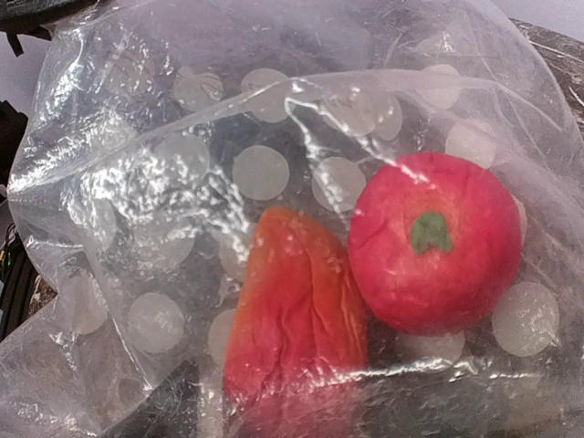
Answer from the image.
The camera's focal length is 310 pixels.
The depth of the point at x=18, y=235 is 12.6 inches.
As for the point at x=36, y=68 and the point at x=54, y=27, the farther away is the point at x=36, y=68.
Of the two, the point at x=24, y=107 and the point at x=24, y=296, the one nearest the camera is the point at x=24, y=296.
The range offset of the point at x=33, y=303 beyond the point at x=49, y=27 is 5.0 inches.
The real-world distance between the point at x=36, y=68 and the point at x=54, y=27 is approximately 20.6 inches.
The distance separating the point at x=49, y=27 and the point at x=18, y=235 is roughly 14.3 inches.
